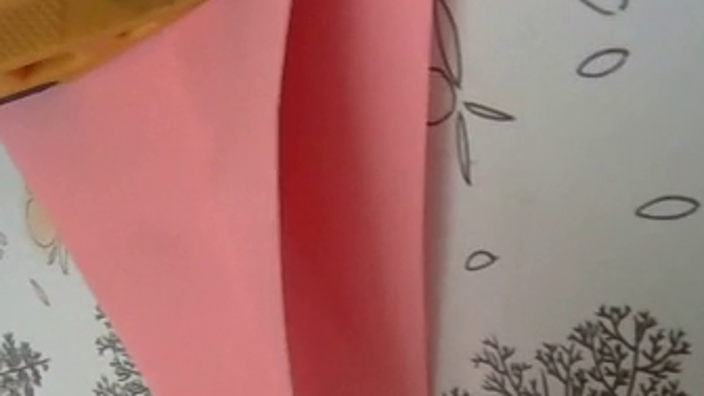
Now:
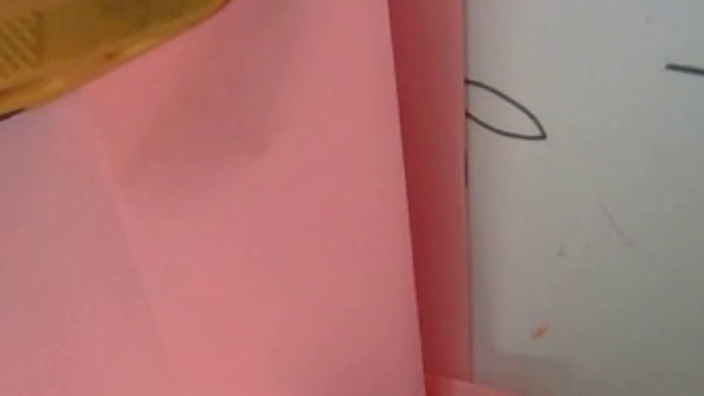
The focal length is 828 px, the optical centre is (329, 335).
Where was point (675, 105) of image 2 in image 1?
out of view
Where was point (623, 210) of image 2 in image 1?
out of view
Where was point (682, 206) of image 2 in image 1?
out of view
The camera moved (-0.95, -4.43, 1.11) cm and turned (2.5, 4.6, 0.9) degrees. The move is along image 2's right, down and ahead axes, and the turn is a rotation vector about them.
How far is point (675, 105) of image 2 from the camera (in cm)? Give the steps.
Match in image 1: out of view, so can't triangulate
Depth ≈ 6.5 cm
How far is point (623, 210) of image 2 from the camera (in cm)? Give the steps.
Match in image 1: out of view, so can't triangulate
Depth ≈ 6.9 cm
